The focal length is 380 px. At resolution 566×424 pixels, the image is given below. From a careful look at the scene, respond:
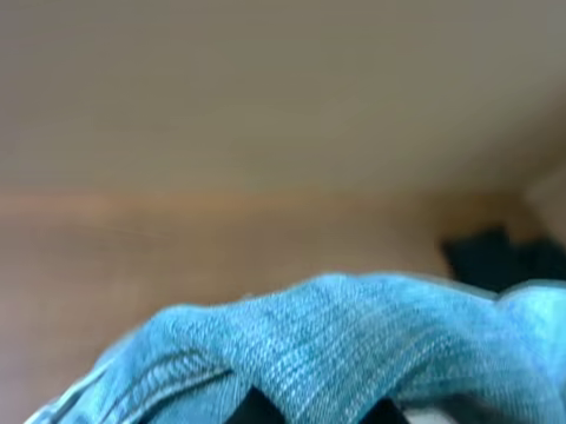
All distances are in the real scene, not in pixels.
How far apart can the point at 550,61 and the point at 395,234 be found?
36.1 centimetres

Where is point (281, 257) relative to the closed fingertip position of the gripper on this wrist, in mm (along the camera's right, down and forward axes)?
(-10, 35, 495)

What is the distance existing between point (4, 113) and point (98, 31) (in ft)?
0.48

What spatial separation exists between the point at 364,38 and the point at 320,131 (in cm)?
15.3

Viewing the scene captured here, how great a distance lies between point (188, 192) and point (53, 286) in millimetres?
214

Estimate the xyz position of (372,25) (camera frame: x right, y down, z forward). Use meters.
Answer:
(0.099, -0.206, 0.413)

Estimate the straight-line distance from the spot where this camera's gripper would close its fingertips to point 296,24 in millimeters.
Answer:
381

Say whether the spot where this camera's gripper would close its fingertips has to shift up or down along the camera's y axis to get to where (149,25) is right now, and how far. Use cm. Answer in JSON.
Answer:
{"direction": "up", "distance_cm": 21.0}

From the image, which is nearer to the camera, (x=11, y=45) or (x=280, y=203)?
(x=11, y=45)

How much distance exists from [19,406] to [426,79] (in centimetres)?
59.4

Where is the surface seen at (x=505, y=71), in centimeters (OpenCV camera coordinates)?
(31.9, -20.3, 51.7)

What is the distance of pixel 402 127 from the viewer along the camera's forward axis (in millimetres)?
582

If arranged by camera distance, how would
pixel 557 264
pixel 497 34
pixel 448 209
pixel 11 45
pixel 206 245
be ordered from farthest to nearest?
pixel 448 209 > pixel 557 264 > pixel 206 245 > pixel 497 34 > pixel 11 45

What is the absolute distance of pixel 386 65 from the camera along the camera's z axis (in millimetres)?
468

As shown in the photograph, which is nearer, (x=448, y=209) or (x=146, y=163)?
(x=146, y=163)

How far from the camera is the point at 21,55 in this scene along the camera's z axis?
1.232 feet

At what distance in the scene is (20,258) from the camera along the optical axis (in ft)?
1.60

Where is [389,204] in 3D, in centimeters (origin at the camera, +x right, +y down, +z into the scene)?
(20.9, -1.5, 73.3)

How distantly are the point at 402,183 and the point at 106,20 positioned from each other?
0.55 metres

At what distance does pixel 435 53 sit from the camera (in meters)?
0.47

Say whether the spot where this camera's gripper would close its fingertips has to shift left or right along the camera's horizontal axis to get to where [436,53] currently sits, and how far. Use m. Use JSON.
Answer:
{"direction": "right", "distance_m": 0.186}

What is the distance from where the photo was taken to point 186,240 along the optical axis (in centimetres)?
56.3

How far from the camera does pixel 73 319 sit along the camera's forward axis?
1.509 ft

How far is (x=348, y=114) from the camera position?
0.53 meters

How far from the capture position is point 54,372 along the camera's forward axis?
0.42 metres

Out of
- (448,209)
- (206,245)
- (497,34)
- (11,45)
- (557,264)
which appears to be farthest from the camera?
(448,209)

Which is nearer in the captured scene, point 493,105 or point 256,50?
point 256,50
